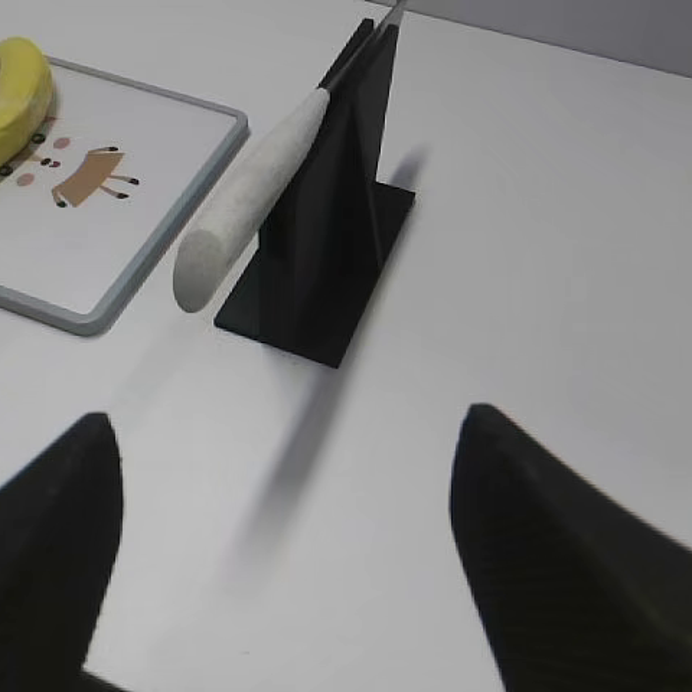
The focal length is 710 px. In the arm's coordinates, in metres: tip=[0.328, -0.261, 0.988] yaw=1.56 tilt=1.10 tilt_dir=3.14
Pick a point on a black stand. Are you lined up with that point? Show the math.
Black stand: at (332, 216)
Where the gripper would land, going straight down: below the image
Error right in the image ≈ 0.025 m
Error up in the image ≈ 0.226 m
Image right, in the arm's axes = (cos(yaw), sin(yaw)) = (cos(1.56), sin(1.56)) = (0.011, 1.000)
Image up, in the arm's axes = (-sin(yaw), cos(yaw)) = (-1.000, 0.011)
Move = error right × image right + error up × image up = 0.025 × (0.011, 1.000) + 0.226 × (-1.000, 0.011) = (-0.226, 0.027) m
New position = tip + move = (0.328, -0.261) + (-0.226, 0.027) = (0.102, -0.234) m
Length of the move = √((-0.226)² + 0.027²) = 0.228 m
Lined up (within 0.02 m)? 0.228 ≥ 0.02, so no
